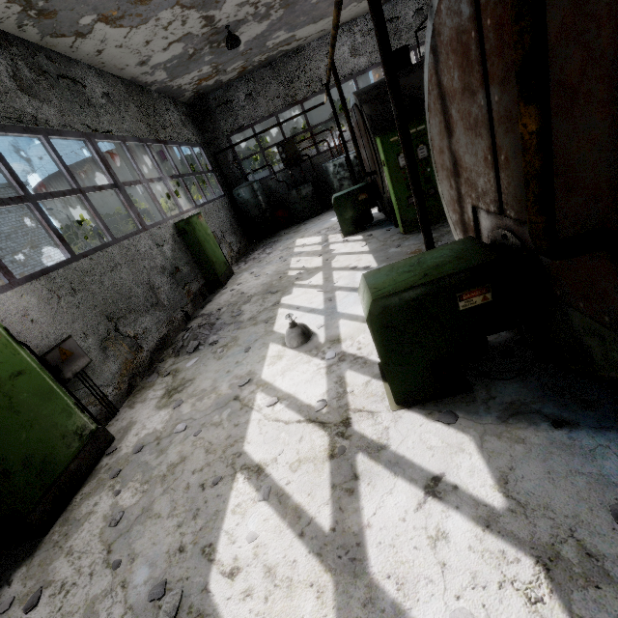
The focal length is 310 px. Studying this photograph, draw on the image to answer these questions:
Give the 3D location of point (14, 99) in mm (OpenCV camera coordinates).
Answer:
(-5498, -3909, 5777)

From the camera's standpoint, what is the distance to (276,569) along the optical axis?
2430 mm

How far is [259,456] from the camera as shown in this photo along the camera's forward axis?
11.5ft

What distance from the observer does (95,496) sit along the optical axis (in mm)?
3943

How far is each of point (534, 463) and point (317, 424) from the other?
2.04 metres

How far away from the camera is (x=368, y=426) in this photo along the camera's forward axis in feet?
10.8

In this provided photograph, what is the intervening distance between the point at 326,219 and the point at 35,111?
33.3 feet

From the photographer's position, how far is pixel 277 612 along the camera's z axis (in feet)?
7.17

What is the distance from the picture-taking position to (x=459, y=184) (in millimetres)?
3527

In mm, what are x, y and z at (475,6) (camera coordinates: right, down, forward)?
(1197, -2176, 2221)

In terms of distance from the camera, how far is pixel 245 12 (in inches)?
357

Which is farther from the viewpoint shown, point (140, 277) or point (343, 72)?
point (343, 72)

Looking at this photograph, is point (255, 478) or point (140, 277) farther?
point (140, 277)

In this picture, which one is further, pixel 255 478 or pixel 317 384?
pixel 317 384

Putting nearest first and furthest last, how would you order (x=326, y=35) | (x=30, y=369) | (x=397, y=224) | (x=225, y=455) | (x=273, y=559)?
(x=273, y=559), (x=225, y=455), (x=30, y=369), (x=397, y=224), (x=326, y=35)

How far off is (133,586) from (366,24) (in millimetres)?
18498

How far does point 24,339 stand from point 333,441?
15.7ft

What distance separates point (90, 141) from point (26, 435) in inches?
270

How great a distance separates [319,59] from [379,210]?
8185mm

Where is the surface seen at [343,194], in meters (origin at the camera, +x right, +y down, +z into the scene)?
(1.07, -3.58, 9.67)

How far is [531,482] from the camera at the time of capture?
229 centimetres

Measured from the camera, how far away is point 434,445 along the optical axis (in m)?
2.82

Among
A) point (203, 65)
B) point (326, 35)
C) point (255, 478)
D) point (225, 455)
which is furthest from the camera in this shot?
point (326, 35)
